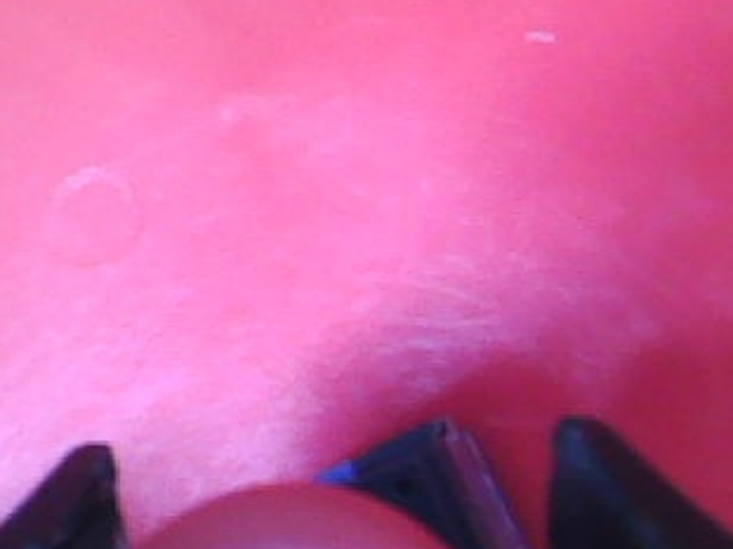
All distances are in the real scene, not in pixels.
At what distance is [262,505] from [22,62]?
0.390ft

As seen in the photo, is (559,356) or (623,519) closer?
(623,519)

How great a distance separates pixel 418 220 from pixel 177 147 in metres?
0.040

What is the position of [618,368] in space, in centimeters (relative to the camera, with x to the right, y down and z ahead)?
(3.5, 1.3, 16.5)

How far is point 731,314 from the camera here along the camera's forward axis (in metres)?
0.162

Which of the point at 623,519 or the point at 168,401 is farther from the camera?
the point at 168,401

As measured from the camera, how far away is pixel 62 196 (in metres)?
0.185

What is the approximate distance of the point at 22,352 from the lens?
18.4 cm

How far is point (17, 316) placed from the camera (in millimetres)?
185

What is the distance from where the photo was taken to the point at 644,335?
0.164m

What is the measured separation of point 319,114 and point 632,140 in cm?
4.7

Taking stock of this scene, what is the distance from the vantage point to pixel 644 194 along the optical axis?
16.6 cm

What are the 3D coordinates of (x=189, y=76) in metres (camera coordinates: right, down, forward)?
(-0.028, -0.031, 0.182)

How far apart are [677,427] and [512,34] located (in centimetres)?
6.1

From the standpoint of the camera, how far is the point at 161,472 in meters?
0.177

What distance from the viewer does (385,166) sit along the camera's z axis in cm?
17.4

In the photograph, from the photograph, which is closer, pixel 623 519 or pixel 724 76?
pixel 623 519

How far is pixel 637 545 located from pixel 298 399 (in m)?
0.087

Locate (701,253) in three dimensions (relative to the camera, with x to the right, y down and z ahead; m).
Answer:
(0.046, -0.003, 0.164)

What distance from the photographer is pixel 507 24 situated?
0.565 feet

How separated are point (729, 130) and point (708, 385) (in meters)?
0.036
